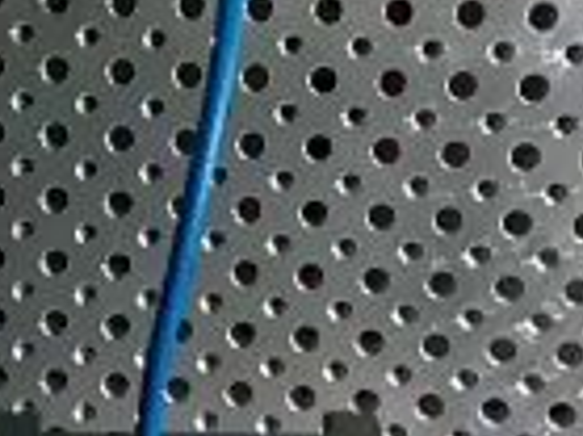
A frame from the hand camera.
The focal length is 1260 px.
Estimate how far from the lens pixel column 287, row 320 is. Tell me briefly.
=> 0.395 metres or so.
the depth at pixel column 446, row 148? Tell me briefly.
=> I'd estimate 0.388 metres.
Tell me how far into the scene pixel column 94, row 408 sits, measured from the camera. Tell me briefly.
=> Roughly 0.406 metres from the viewpoint.
